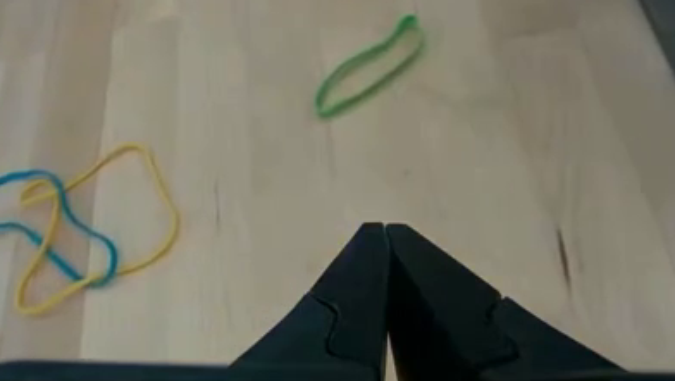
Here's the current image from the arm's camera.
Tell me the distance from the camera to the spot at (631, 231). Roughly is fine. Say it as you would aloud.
twenty-six centimetres
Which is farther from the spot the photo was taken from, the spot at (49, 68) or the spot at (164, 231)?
the spot at (49, 68)
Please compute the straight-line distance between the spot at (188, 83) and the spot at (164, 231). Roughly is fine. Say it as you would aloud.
nine centimetres
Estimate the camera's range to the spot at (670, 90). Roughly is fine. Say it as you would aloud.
twenty-eight centimetres
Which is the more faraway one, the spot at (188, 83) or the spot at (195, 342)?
the spot at (188, 83)
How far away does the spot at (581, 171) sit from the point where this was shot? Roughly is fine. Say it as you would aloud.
twenty-seven centimetres
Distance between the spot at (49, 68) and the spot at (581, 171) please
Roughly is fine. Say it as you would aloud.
thirty-three centimetres
